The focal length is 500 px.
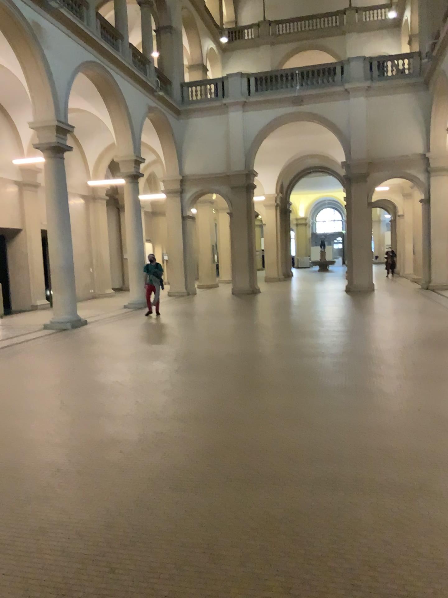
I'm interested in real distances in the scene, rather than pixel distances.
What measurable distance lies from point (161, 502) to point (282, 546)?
869mm

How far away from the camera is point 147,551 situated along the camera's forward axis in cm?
262

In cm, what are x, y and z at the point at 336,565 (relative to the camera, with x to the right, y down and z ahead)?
(55, 134, 244)

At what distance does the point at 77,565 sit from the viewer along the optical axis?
8.30 ft

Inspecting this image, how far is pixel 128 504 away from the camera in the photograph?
3.11 meters

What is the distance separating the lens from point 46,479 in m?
3.53

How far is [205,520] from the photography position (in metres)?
2.88

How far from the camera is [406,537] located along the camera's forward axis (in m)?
2.64

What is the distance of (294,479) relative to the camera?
3359 millimetres

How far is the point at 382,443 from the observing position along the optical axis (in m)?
3.89

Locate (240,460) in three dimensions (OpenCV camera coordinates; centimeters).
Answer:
(13, 125, 370)

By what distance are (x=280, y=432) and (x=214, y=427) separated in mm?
587

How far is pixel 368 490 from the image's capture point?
3.16 meters

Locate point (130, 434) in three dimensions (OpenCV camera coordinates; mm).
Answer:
(-805, 1237, 4336)
